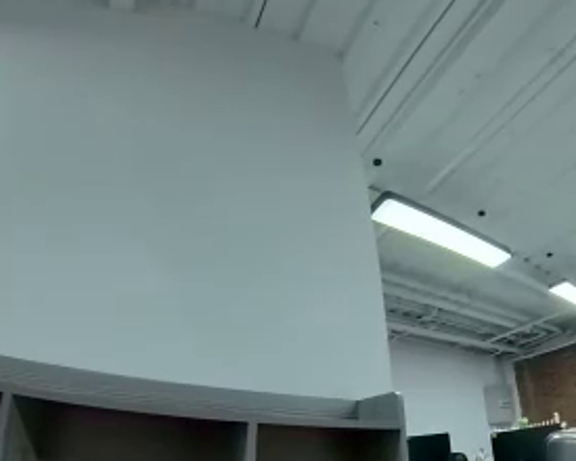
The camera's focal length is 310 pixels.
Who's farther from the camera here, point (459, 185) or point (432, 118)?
point (459, 185)
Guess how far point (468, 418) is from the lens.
362 cm
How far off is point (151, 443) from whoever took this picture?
37 cm
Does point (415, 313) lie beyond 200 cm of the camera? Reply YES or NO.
YES
